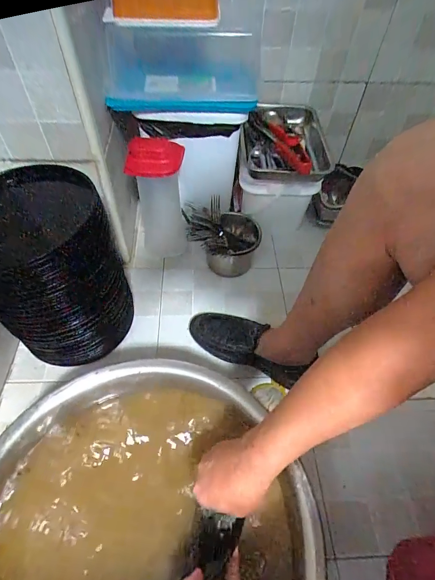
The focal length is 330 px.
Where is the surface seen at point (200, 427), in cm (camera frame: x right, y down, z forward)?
(-2.7, 22.0, 53.7)

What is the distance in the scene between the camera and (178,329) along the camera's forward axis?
757 mm

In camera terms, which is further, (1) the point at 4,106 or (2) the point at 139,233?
(2) the point at 139,233

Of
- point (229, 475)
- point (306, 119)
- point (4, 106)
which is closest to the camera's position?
point (229, 475)

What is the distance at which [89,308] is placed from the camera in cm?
66.7

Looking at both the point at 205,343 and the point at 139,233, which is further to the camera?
the point at 139,233

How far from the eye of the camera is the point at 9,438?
482 mm

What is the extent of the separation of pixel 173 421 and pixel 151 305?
1.167 feet

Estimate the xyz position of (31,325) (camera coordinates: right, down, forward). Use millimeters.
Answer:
(-343, 65, 617)

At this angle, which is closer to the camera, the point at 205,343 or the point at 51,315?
the point at 51,315

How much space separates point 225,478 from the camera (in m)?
0.399

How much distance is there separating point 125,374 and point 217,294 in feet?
1.150

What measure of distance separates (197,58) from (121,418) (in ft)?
2.361

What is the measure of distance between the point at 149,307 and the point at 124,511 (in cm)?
44.2

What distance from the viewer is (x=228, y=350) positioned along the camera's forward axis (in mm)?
723

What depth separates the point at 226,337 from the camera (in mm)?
724

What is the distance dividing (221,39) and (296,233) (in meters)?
0.563

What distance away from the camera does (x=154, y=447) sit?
519 mm

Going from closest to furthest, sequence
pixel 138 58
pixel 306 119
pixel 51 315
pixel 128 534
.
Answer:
pixel 128 534, pixel 51 315, pixel 138 58, pixel 306 119

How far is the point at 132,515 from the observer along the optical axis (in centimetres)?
48.2

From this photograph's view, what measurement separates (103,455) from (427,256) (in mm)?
549

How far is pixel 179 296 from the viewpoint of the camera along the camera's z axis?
0.831 metres

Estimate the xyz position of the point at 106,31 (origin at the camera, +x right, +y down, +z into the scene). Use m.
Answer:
(-0.191, -0.443, 0.574)
